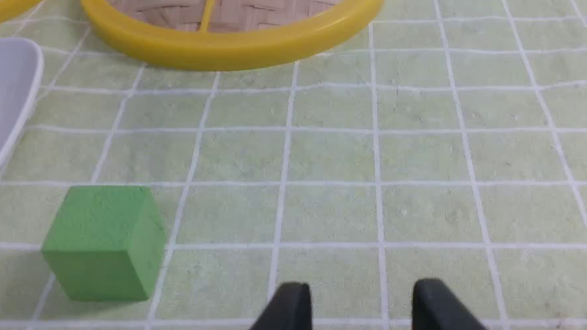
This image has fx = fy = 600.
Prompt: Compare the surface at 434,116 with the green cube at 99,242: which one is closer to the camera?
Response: green cube at 99,242

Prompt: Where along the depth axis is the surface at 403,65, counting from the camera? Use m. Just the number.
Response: 0.356

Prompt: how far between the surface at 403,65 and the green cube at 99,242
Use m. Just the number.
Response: 0.209

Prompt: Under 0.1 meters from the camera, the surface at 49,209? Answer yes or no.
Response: no

